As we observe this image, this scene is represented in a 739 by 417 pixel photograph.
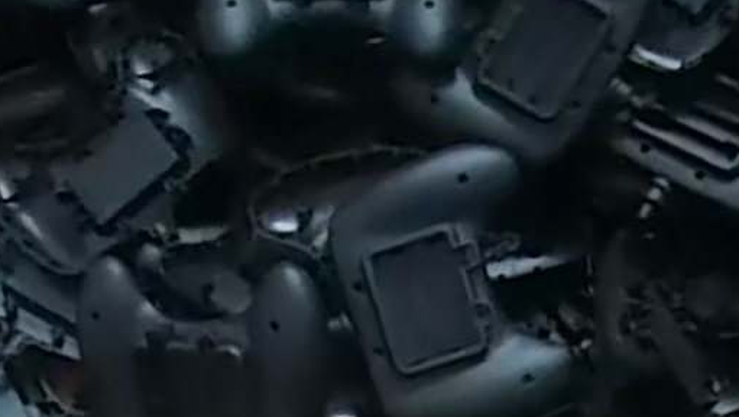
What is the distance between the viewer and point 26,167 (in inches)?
23.20

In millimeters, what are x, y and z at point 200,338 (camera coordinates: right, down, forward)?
(-75, 57, 504)

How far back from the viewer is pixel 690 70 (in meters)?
0.553

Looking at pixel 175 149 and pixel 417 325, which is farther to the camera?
pixel 175 149

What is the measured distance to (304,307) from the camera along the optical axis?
1.606 feet

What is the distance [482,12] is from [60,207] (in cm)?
23.2

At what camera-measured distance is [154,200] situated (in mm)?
562

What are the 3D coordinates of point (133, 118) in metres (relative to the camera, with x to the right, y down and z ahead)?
(-0.119, -0.046, 0.582)

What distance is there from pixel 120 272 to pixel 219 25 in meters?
0.125

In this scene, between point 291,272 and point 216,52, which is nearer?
point 291,272

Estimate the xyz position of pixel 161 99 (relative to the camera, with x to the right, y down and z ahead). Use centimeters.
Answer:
(-10.5, -5.5, 58.3)

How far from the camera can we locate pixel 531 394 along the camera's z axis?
0.502m

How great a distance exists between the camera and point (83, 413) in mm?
560

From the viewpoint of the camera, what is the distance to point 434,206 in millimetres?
507

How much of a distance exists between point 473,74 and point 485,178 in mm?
64

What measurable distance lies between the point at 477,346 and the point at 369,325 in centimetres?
4.8

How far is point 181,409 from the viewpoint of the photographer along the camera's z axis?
0.509m

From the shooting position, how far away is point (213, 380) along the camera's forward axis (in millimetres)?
501

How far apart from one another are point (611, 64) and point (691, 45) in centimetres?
4.3

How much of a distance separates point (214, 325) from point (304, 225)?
69mm
